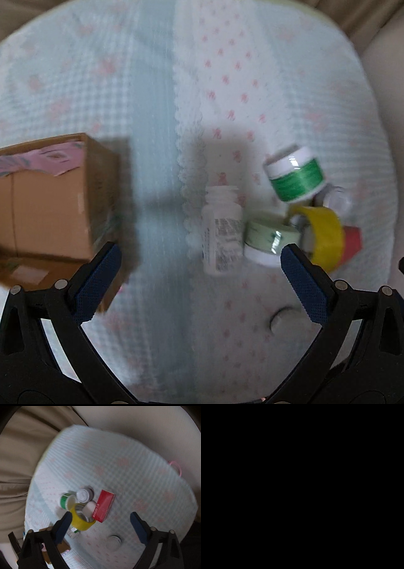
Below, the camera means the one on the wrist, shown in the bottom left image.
Measured point to point, the tape roll near (80, 520) and the red box near (104, 506) are 8.7 cm apart.
The camera sees the red box near (104, 506) at a depth of 24.3 cm.
In this image, the depth of point (127, 516) is roughly 26.1 cm.
The distance from the camera to point (126, 456) comes out to 27.4 cm.
The camera is separated from the tape roll near (80, 520) by 22.0 cm.
